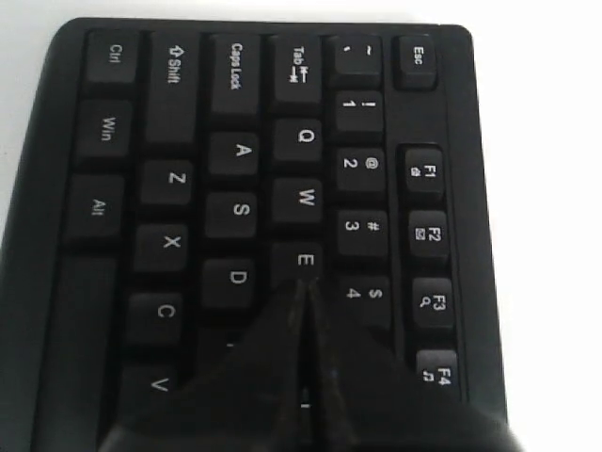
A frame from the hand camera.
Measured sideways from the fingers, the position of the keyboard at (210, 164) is 2.7 centimetres left.
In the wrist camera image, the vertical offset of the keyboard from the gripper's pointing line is 3.8 centimetres up.
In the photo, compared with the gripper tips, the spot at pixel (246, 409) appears lower.
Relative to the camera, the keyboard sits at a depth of 13.5 centimetres.
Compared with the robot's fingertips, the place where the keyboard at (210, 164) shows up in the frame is higher.
